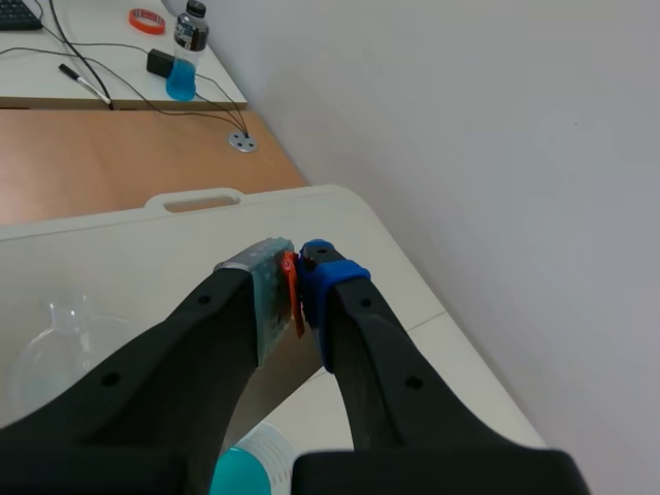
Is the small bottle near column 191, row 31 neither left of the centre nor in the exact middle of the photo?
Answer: no
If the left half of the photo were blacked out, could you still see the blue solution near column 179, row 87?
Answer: no
